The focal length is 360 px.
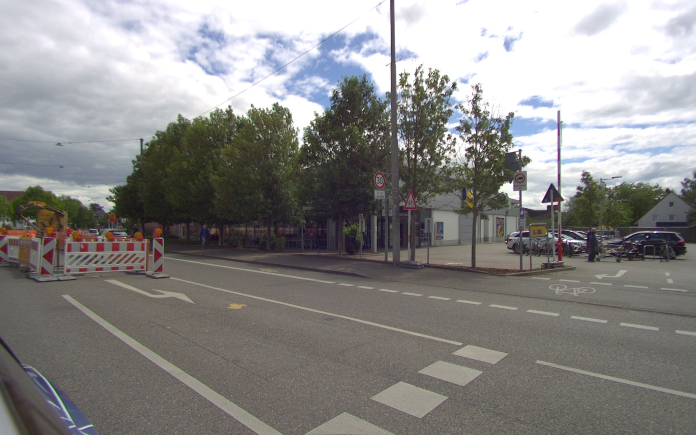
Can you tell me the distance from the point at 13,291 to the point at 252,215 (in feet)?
40.2

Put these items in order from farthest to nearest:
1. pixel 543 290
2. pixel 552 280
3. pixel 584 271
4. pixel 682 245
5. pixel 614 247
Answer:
pixel 682 245, pixel 614 247, pixel 584 271, pixel 552 280, pixel 543 290

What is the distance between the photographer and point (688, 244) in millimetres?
21156

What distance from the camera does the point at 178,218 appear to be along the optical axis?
26.8 metres

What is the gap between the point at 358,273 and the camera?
12.6 meters

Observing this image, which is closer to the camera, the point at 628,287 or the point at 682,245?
the point at 628,287

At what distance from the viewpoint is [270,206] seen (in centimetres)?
2062

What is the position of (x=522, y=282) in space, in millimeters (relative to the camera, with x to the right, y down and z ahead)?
(5099, 1807, 10228)

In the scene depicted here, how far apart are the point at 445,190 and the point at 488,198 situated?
1592 millimetres

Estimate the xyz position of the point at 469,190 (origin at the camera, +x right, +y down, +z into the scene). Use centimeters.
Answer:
(464, -92, 1320)

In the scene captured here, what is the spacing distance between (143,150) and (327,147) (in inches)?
1049

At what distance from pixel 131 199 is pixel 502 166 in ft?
114

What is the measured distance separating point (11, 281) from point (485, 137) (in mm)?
15740

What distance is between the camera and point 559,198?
46.0 feet

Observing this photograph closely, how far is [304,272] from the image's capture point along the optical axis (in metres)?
13.5

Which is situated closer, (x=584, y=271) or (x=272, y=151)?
(x=584, y=271)

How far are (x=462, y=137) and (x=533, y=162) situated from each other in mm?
2918

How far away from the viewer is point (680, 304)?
24.3 ft

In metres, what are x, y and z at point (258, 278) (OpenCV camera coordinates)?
(-2.75, 1.98, 11.77)

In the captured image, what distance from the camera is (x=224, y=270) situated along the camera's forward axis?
14670 millimetres

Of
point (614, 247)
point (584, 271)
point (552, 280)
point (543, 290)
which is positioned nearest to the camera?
point (543, 290)

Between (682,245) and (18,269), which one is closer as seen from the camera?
(18,269)

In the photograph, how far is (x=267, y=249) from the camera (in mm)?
22733
